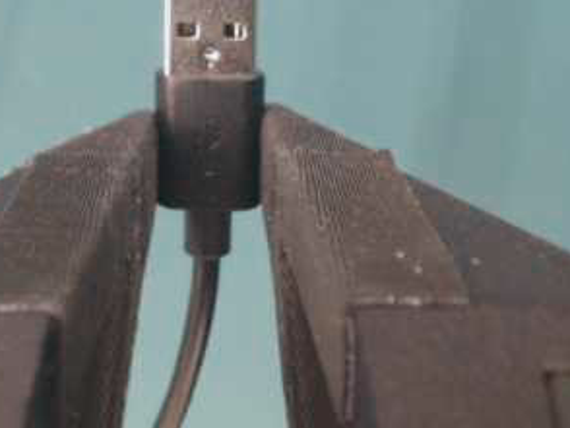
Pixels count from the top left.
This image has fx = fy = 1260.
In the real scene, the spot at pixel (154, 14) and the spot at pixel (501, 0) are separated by 3.0 in, point to point.
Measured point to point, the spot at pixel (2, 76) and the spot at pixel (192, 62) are 3.7 in apart.
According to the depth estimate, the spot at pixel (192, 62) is 6.4 in from the camera.
